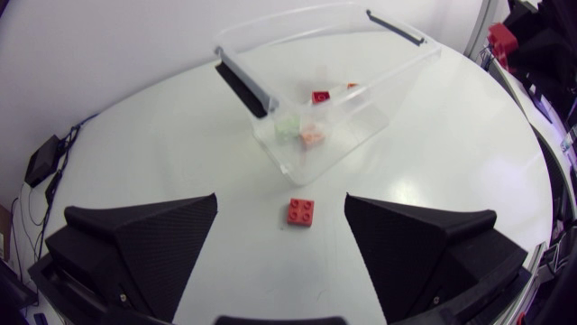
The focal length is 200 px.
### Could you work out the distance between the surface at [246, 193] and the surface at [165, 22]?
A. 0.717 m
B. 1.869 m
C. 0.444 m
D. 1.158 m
C

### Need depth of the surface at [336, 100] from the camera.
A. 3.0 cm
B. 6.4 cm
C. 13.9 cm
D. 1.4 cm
C

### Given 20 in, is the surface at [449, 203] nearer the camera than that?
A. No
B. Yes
B

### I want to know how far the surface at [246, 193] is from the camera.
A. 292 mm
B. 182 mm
A

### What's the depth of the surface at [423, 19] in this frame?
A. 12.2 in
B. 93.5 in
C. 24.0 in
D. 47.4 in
C

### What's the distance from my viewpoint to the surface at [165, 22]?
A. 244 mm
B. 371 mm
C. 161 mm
B

